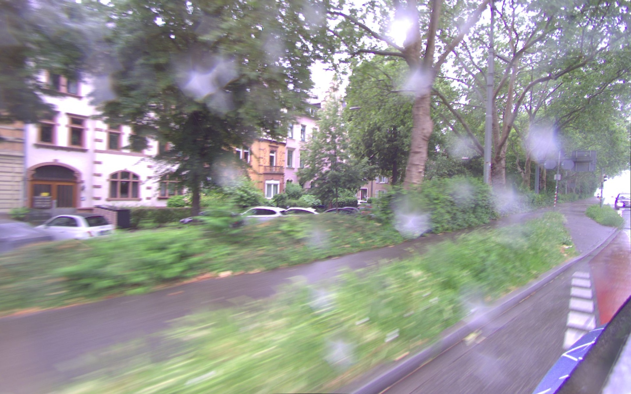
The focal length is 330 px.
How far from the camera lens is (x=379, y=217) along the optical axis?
376 inches

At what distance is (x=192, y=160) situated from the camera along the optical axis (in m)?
14.0

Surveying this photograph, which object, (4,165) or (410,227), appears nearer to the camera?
(410,227)

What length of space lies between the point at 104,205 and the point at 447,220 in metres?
24.4

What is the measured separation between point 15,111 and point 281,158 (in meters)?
28.8

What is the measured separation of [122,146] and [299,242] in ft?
37.4

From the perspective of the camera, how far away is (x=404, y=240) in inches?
350

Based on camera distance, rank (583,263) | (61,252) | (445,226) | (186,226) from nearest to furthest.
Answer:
(61,252)
(186,226)
(583,263)
(445,226)

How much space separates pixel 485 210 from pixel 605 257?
27.4 feet

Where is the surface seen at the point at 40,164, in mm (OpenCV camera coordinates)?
(-18265, -1850, 21999)

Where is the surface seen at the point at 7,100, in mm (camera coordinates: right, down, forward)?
(-10645, -3136, 11429)

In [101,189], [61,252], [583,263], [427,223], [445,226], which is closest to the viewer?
[61,252]

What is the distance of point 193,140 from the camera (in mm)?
16718

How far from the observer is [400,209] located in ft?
32.7

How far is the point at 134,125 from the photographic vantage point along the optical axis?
14822mm

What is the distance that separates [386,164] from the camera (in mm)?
33049

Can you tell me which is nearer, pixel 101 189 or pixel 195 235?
pixel 195 235

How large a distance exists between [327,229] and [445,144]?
26.2 m

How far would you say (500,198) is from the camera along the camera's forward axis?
17.2 meters

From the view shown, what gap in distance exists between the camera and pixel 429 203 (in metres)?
10.7

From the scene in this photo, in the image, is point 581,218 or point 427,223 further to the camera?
point 581,218

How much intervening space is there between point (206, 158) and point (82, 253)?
1103 cm

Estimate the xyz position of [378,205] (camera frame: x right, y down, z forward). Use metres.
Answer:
(1.92, 0.34, 9.31)
